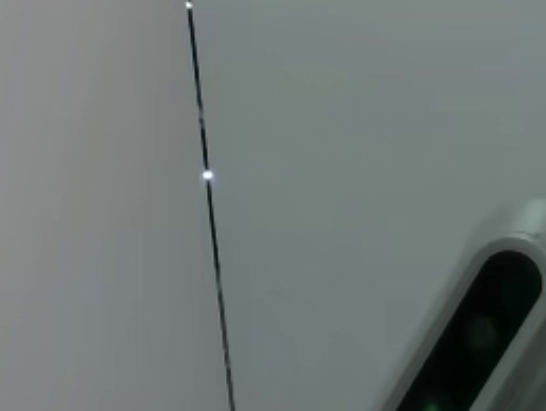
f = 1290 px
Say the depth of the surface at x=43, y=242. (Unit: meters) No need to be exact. 0.76 m
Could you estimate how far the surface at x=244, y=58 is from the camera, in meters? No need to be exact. 0.99 m
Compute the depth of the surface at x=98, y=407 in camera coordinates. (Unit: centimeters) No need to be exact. 79 cm
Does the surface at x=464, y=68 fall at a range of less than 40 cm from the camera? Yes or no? no
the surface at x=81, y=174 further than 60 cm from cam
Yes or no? yes
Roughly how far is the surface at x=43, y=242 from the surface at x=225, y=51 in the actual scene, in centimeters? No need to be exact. 29 cm
